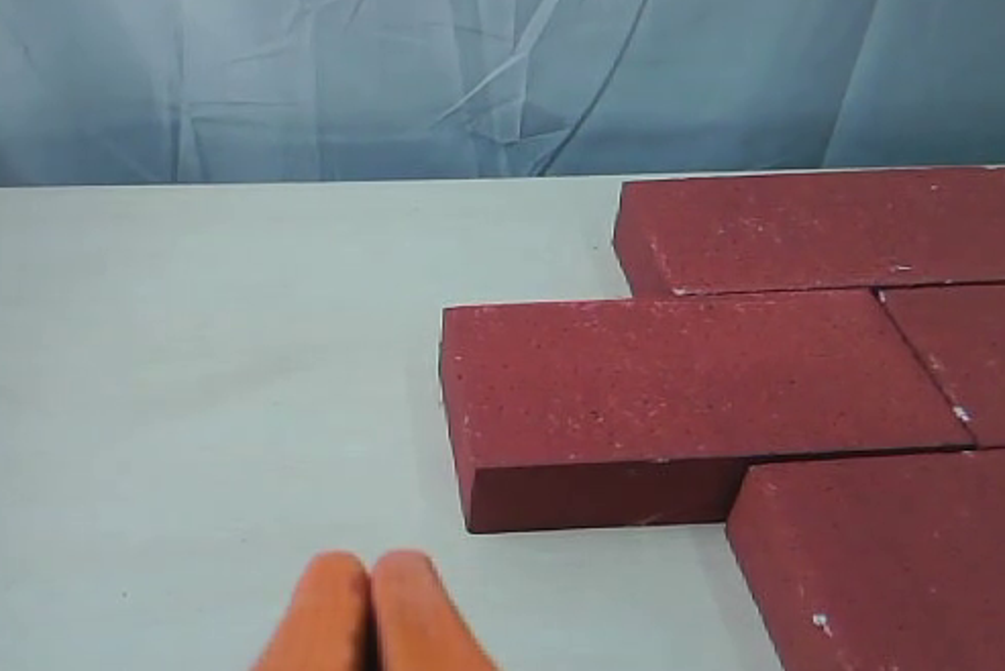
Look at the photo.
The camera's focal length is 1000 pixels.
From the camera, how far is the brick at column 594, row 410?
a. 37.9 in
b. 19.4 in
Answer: b.
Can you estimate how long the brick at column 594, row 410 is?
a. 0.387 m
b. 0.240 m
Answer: b.
